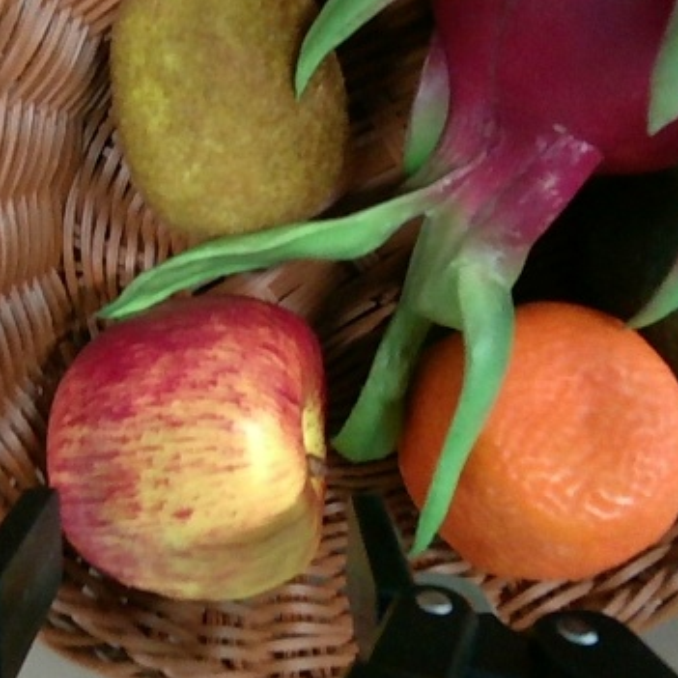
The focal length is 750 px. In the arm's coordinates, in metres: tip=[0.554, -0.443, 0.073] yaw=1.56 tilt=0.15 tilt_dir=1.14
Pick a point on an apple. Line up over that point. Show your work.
Apple: at (186, 439)
Spot straight below the gripper: (202, 555)
Offset right in the picture ≈ -0.003 m
Offset up in the picture ≈ 0.030 m
Picture right, in the arm's axes = (cos(yaw), sin(yaw)) = (cos(1.56), sin(1.56)) = (0.011, 1.000)
Picture up, in the arm's axes = (-sin(yaw), cos(yaw)) = (-1.000, 0.011)
Move = offset right × picture right + offset up × picture up = -0.003 × (0.011, 1.000) + 0.030 × (-1.000, 0.011) = (-0.030, -0.003) m
New position = tip + move = (0.554, -0.443) + (-0.030, -0.003) = (0.524, -0.446) m
Distance to move = √((-0.030)² + (-0.003)²) = 0.030 m
Lined up already (within 0.02 m)? 0.030 ≥ 0.02, so no
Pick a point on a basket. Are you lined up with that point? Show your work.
Basket: at (0, 221)
Spot straight below the gripper: (202, 555)
Offset right in the picture ≈ -0.045 m
Offset up in the picture ≈ 0.073 m
Picture right, in the arm's axes = (cos(yaw), sin(yaw)) = (cos(1.56), sin(1.56)) = (0.011, 1.000)
Picture up, in the arm's axes = (-sin(yaw), cos(yaw)) = (-1.000, 0.011)
Move = offset right × picture right + offset up × picture up = -0.045 × (0.011, 1.000) + 0.073 × (-1.000, 0.011) = (-0.073, -0.044) m
New position = tip + move = (0.554, -0.443) + (-0.073, -0.044) = (0.481, -0.487) m
Distance to move = √((-0.073)² + (-0.044)²) = 0.085 m
Lined up (within 0.02 m)? 0.085 ≥ 0.02, so no
